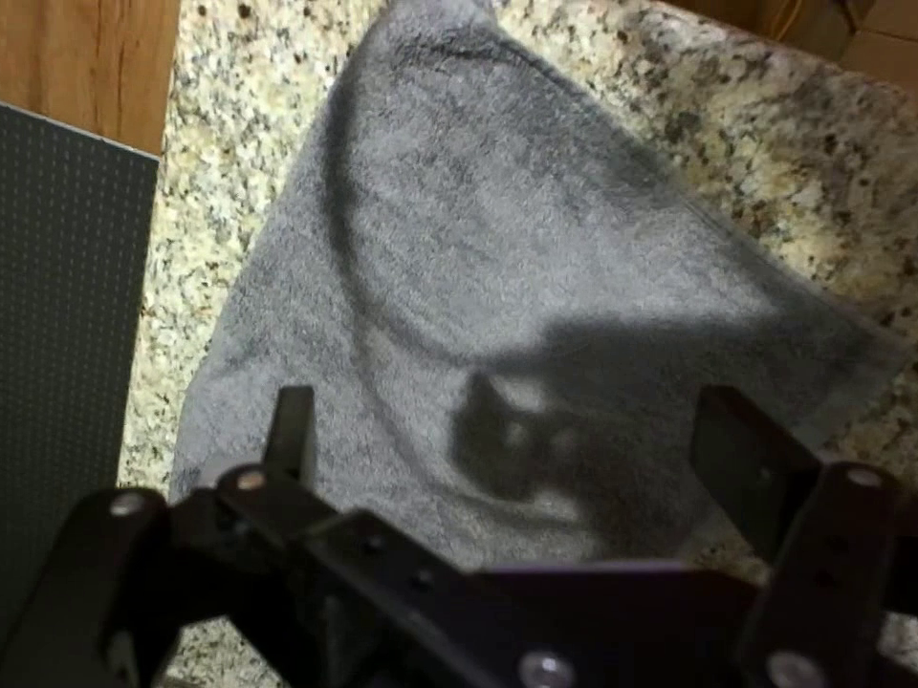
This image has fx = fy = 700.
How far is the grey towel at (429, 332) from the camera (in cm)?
42.7
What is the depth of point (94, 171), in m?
1.329
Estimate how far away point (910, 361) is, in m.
0.365
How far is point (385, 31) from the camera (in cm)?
33.8
